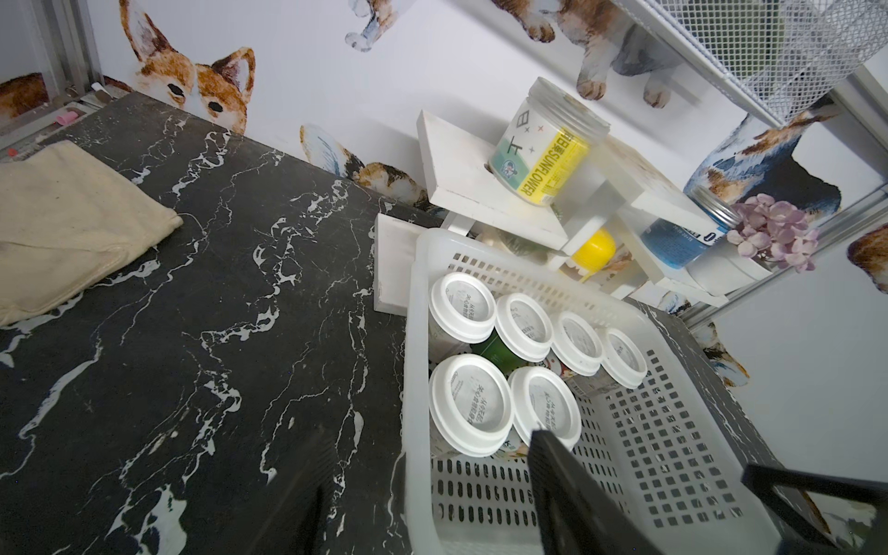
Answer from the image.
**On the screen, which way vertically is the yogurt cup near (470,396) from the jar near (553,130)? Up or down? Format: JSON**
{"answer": "down"}

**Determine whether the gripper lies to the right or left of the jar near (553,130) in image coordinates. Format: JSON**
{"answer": "left"}

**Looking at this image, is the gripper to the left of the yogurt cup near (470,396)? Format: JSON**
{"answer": true}

